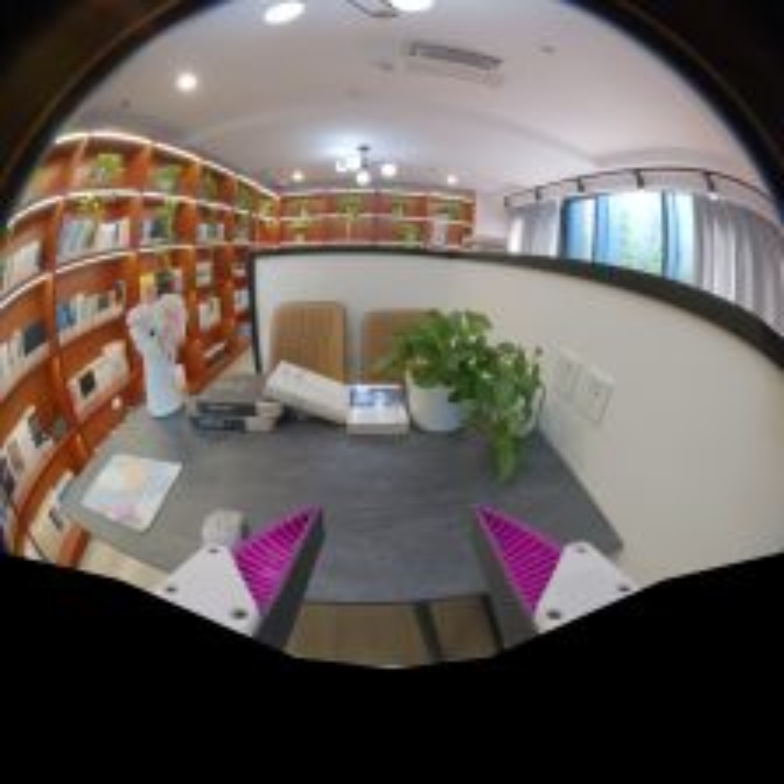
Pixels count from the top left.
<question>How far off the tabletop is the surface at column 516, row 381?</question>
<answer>0.177 metres</answer>
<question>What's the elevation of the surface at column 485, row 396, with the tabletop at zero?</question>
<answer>0.142 metres</answer>
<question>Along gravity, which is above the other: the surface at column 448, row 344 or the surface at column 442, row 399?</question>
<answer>The surface at column 448, row 344</answer>
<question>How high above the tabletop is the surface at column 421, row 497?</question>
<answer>0.000 metres</answer>
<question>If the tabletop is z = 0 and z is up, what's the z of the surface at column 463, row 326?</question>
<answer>0.265 metres</answer>
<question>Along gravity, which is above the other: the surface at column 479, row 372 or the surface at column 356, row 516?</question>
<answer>The surface at column 479, row 372</answer>
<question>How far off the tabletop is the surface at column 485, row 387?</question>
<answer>0.159 metres</answer>
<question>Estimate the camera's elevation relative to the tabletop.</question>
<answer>0.397 metres</answer>
